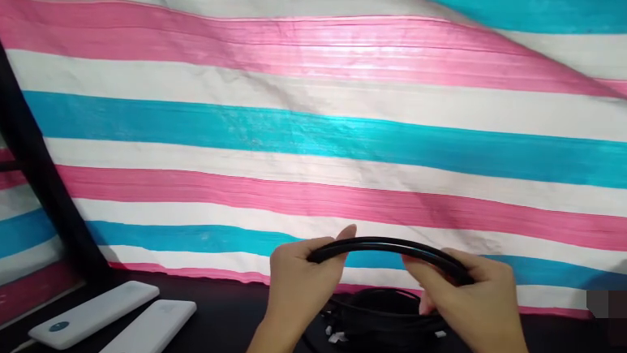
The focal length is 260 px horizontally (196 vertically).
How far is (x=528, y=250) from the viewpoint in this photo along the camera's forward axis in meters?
0.391

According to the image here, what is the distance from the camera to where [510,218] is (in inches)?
14.81

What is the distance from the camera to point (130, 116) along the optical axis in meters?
0.423

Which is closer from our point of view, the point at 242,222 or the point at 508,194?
the point at 508,194

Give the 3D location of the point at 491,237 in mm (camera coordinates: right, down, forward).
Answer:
(309, 136, 399)

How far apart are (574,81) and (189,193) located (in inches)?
21.58

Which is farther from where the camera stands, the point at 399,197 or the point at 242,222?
the point at 242,222

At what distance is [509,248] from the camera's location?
0.400 meters

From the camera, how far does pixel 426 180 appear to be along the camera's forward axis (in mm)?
403

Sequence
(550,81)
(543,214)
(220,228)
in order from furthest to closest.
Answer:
(220,228) > (543,214) > (550,81)

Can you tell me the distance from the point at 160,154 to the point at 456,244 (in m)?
0.513

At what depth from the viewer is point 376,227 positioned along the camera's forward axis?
0.408 m

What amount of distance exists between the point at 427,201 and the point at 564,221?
22.1cm

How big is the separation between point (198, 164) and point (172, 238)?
21.6 cm

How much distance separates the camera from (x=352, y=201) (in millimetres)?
406

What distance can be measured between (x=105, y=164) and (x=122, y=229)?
17.0 centimetres

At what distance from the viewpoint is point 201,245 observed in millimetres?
499

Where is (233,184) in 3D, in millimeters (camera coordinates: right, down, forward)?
(-128, 19, 437)

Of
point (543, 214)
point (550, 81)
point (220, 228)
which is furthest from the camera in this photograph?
point (220, 228)

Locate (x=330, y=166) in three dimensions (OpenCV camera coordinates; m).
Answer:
(0.026, -0.018, 0.398)

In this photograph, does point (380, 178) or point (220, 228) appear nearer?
point (380, 178)

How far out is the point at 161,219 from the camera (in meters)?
0.486

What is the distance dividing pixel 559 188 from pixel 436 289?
356mm
